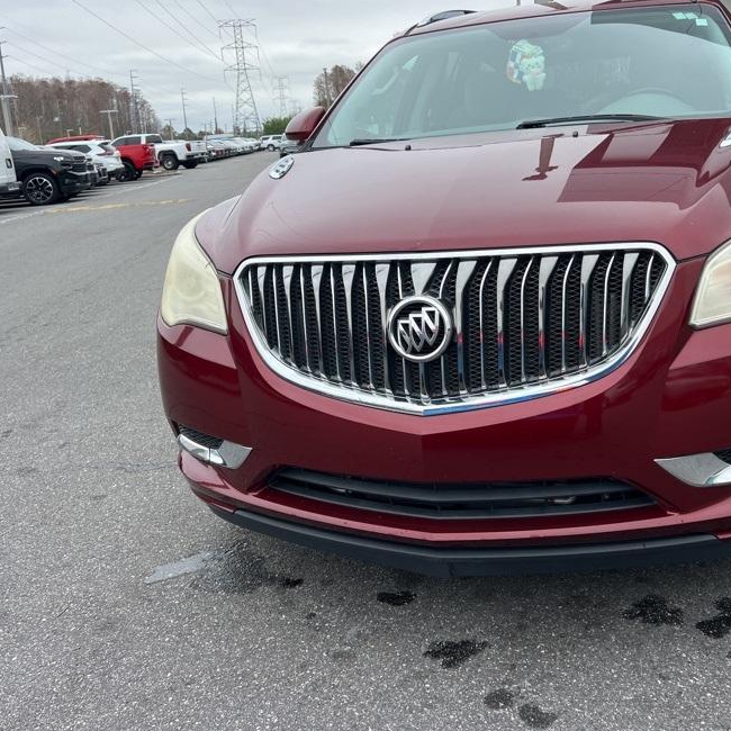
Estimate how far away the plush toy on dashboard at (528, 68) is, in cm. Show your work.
Opposite edges: (527, 39), (527, 90)
Actual size ≈ 20.3 cm
Size in the image = 90 − 39 = 51 px
Focal length ≈ 860 px
Depth = focal length × actual size ÷ size in the image = 860 × 20.3 ÷ 51 = 342.3 cm
